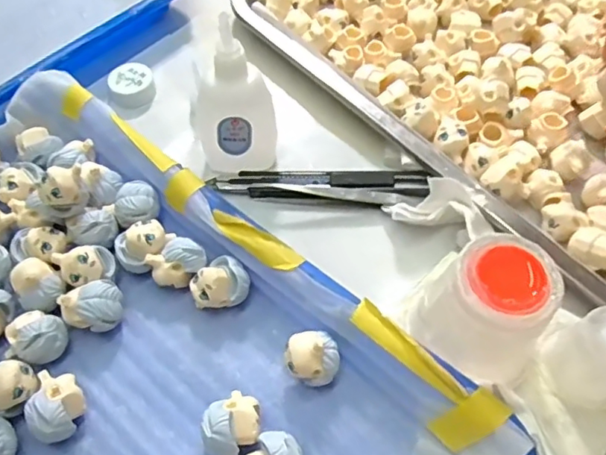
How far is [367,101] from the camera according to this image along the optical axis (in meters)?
0.337

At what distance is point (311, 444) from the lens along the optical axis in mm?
247

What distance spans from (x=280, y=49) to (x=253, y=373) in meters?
0.211

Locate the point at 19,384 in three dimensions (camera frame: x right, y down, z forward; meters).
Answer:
(-0.122, 0.068, 0.234)

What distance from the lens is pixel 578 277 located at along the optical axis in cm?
27.8

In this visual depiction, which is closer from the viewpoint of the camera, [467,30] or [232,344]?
[232,344]

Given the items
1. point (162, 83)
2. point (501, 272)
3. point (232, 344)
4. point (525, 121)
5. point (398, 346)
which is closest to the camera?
point (501, 272)

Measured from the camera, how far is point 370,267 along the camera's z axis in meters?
0.302

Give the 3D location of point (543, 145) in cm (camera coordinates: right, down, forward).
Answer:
(13.5, -4.7, 32.5)

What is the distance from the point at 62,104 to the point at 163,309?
0.143m

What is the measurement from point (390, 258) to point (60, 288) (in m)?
0.170

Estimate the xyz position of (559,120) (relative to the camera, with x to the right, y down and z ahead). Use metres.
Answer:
(0.144, -0.060, 0.325)

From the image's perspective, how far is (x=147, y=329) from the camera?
0.897 feet

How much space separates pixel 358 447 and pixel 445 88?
0.700ft

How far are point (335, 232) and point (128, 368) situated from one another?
0.130 m

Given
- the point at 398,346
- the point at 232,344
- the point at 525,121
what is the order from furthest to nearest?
the point at 525,121, the point at 232,344, the point at 398,346

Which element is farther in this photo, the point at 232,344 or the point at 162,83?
the point at 162,83

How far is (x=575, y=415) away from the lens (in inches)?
9.87

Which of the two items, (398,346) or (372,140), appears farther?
(372,140)

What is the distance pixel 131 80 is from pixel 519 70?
0.243 meters

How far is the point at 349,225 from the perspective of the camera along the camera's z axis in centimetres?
31.4

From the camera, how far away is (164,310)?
27.8 centimetres

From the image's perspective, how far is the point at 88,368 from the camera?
262 mm
